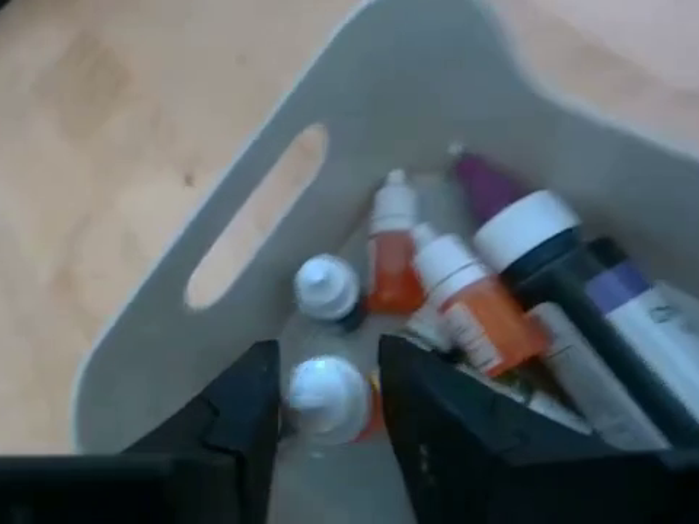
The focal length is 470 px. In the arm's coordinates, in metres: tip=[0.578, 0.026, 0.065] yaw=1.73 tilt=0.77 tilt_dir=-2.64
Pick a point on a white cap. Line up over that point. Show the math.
White cap: pixel (538, 217)
Going straight down, the gripper lands at: (363, 381)
Gap right in the picture ≈ 0.055 m
Gap up in the picture ≈ 0.038 m
Picture right, in the arm's axes = (cos(yaw), sin(yaw)) = (cos(1.73), sin(1.73)) = (-0.159, 0.987)
Picture up, in the arm's axes = (-sin(yaw), cos(yaw)) = (-0.987, -0.159)
Move = gap right * picture right + gap up * picture up = 0.055 * (-0.159, 0.987) + 0.038 * (-0.987, -0.159) = (-0.046, 0.048) m
Goal = tip + move = (0.578, 0.026) + (-0.046, 0.048) = (0.532, 0.074) m
Distance to move = sqrt((-0.046)^2 + 0.048^2) = 0.066 m
Lined up to begin with (within 0.02 m)? 0.066 >= 0.02, so no
